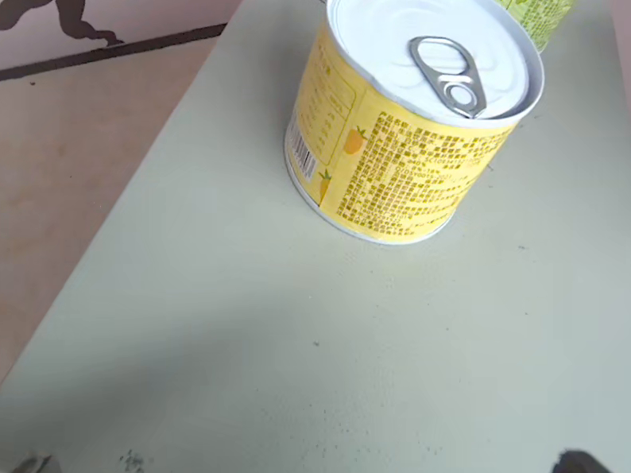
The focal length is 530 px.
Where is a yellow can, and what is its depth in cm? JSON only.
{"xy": [423, 72], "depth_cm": 16.1}
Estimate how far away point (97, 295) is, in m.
0.16
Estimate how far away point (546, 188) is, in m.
0.24
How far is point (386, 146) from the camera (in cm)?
16.3
